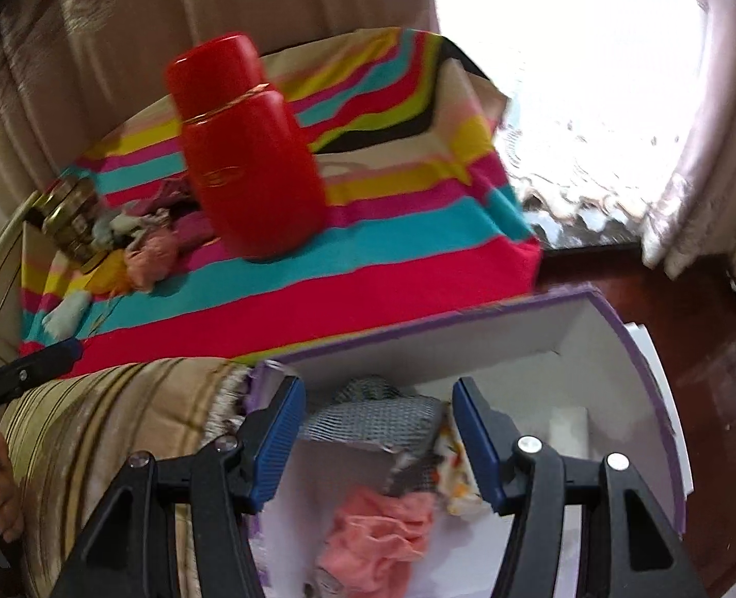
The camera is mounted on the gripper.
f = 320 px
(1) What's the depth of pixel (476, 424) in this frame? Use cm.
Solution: 8.7 centimeters.
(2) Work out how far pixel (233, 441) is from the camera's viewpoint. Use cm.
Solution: 7.5 centimeters.
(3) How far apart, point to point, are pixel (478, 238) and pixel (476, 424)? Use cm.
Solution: 23.8 centimeters.
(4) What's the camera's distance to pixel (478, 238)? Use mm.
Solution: 291 millimeters.
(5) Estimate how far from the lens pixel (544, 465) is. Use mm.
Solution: 62 millimeters.
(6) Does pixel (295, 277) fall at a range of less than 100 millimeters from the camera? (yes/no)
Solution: No.
